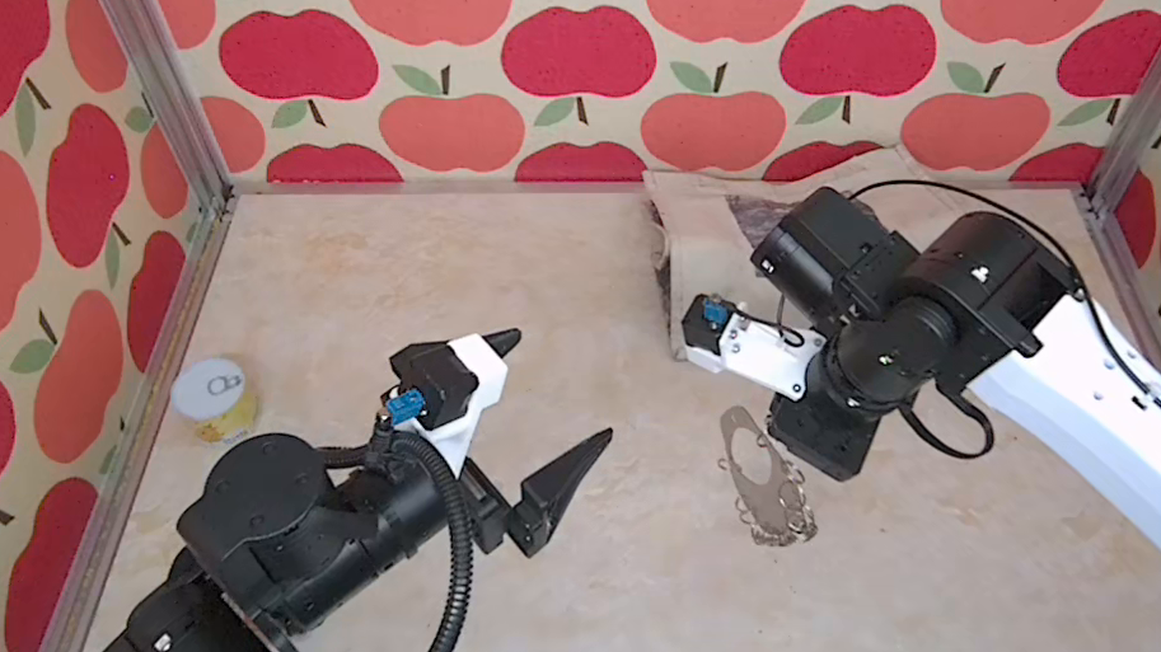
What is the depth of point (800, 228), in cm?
54.1
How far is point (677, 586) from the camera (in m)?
0.897
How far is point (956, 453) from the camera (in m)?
0.571
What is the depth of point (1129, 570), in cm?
90.3
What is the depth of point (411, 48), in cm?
112.8
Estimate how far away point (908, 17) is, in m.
1.098
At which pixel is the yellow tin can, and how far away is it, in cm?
(211, 394), 97.2 cm
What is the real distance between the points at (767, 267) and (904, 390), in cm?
10.9
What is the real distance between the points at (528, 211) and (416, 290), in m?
0.184
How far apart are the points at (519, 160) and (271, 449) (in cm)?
83.6
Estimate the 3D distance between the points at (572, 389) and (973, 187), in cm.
62.6
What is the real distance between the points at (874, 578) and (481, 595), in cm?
38.1
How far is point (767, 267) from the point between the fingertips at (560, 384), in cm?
15.3
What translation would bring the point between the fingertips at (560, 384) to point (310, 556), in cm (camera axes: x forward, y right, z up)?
-13.6, -11.8, -7.0
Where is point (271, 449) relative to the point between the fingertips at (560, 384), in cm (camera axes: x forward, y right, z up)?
-13.8, -13.6, -1.6
